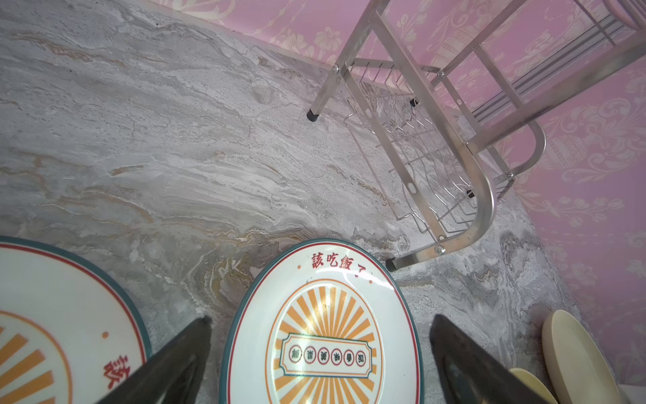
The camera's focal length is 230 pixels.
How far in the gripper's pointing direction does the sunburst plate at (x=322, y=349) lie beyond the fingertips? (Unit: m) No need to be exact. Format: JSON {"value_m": 0.07}
